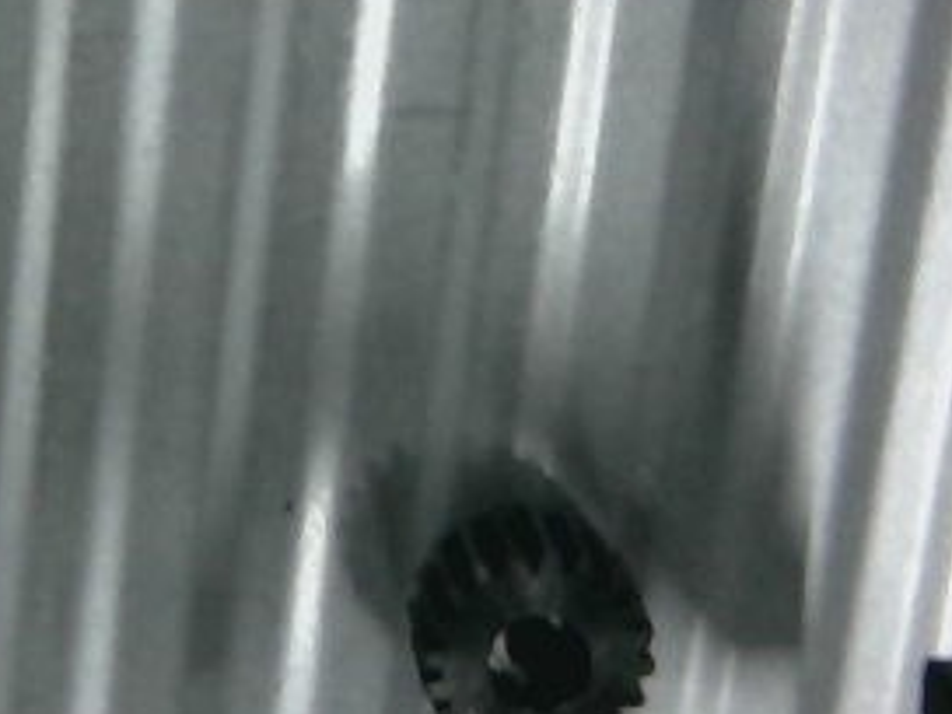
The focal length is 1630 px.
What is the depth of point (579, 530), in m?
0.154
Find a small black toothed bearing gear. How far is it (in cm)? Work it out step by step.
Pixel: (533, 628)
Opposite edges: (425, 678), (635, 591)
Apparent size = √((635 - 425)² + (678 - 591)²) = 227 px
Real size ≈ 2.1 cm
Depth = focal length × real size / apparent size = 1630 × 2.1 / 227 = 15.1 cm
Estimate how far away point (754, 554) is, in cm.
15.8
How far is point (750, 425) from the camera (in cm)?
15.6
